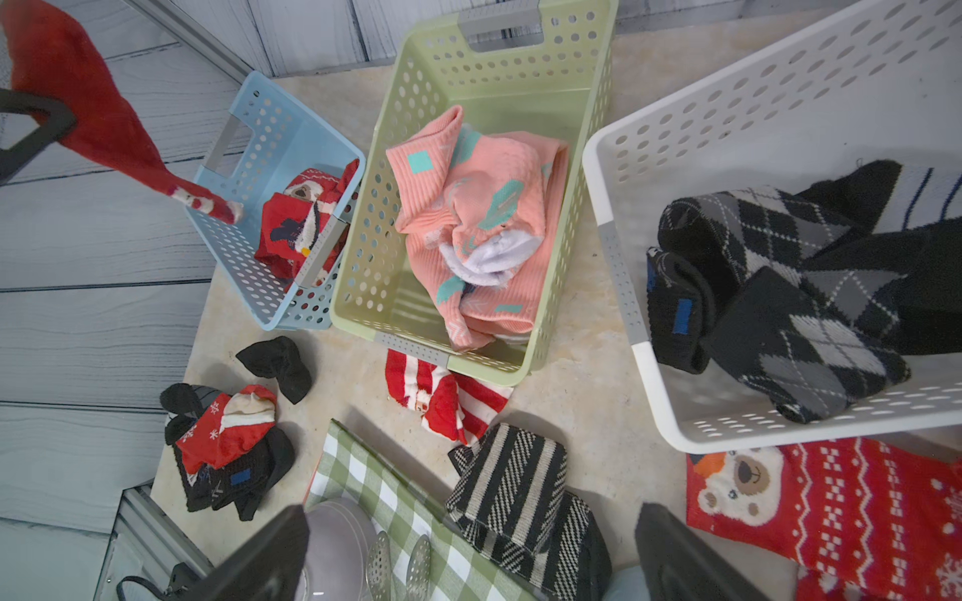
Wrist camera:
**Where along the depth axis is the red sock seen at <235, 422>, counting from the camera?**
17.3 in

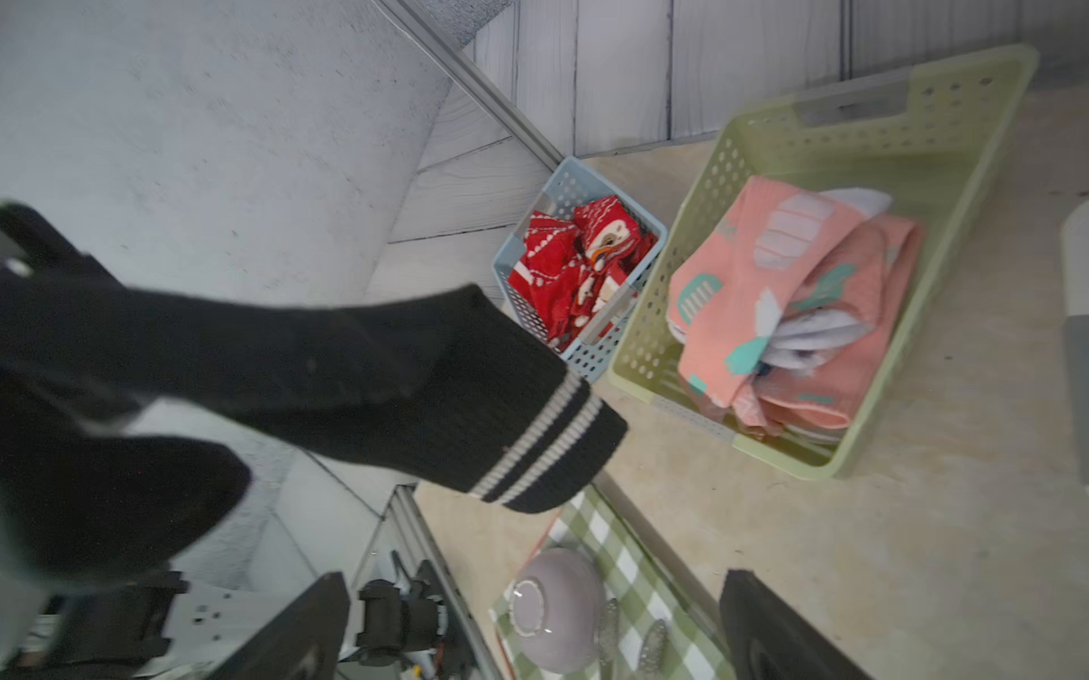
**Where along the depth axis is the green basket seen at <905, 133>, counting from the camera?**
12.6 in

